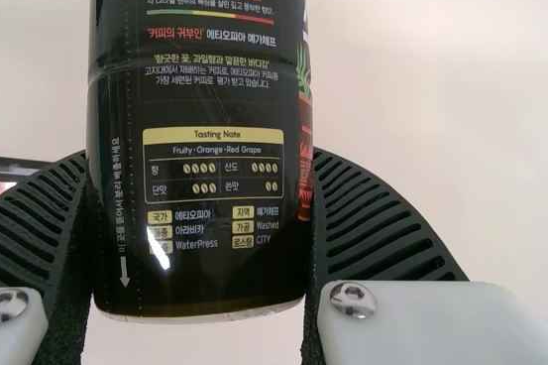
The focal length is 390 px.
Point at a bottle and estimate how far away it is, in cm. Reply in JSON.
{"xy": [202, 53], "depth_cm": 8.7}
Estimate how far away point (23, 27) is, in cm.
26.0
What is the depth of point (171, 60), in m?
0.086
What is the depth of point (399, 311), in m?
0.061
